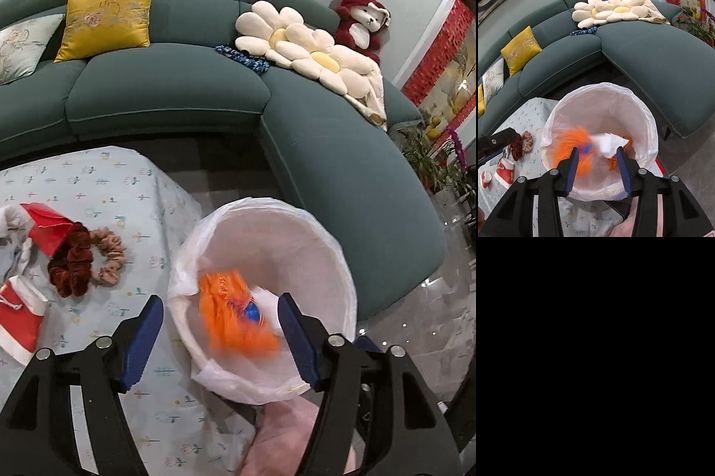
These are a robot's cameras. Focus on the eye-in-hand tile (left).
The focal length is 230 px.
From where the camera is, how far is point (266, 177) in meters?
1.028

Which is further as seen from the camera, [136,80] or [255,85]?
[255,85]

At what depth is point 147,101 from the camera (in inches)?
22.04

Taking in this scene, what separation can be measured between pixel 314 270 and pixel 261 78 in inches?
31.77

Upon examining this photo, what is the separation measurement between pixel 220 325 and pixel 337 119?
79.2 centimetres

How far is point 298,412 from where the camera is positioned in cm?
26.0

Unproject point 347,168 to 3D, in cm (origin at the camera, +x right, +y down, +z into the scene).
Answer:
(31.1, -19.4, 56.3)

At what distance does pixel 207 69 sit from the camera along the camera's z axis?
2.062 feet

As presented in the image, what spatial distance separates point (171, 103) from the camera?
59.8 centimetres

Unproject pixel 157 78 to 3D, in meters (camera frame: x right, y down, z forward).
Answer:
(-0.245, -0.508, 0.550)

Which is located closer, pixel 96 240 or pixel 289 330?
pixel 289 330

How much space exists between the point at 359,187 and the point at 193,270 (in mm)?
515

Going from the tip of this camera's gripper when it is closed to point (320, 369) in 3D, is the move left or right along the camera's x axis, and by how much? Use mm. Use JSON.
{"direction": "right", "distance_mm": 43}

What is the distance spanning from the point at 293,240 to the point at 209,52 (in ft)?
2.919

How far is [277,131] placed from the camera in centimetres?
66.2

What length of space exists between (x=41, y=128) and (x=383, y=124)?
149.7 centimetres

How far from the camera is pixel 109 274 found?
224mm

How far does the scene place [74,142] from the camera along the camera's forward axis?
634mm

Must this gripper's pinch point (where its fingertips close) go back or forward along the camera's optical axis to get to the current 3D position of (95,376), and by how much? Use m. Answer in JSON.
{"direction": "back", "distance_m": 0.076}

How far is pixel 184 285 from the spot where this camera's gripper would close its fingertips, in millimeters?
106

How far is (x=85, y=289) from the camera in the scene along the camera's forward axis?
200 mm

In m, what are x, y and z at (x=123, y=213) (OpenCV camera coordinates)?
(-0.153, -0.033, 0.274)

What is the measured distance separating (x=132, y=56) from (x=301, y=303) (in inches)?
37.39

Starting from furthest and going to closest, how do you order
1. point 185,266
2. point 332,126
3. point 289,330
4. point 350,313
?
point 332,126
point 350,313
point 185,266
point 289,330

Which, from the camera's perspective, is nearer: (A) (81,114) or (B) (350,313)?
(B) (350,313)

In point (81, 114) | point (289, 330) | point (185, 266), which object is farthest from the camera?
point (81, 114)

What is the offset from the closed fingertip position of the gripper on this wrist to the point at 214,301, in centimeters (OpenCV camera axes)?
(-1.5, 3.7, 11.8)
